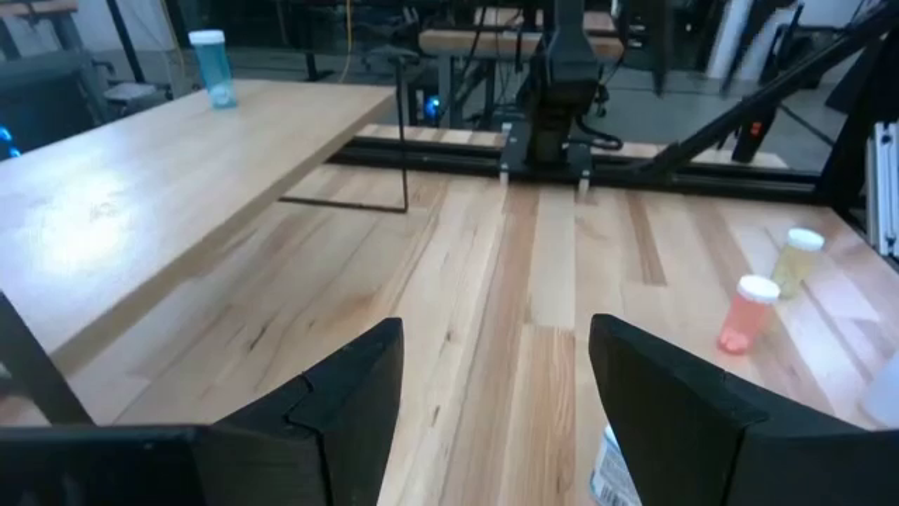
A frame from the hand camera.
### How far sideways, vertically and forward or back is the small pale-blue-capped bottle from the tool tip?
22.1 cm left, then 9.8 cm up, then 32.5 cm forward.

